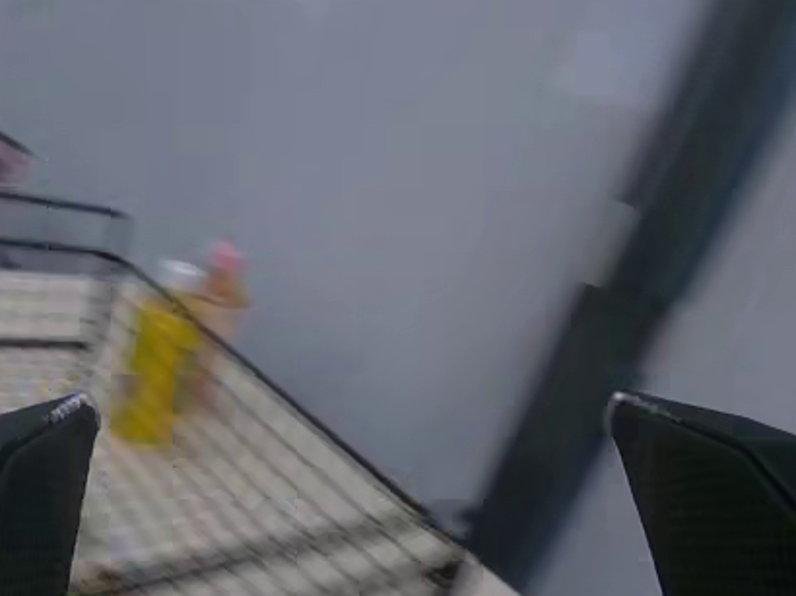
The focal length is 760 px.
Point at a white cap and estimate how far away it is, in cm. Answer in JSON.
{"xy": [177, 276], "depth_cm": 64.8}
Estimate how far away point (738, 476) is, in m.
0.075
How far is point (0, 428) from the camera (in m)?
0.080
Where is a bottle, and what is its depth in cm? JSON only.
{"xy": [156, 412], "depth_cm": 61.5}
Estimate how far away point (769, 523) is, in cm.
7.1
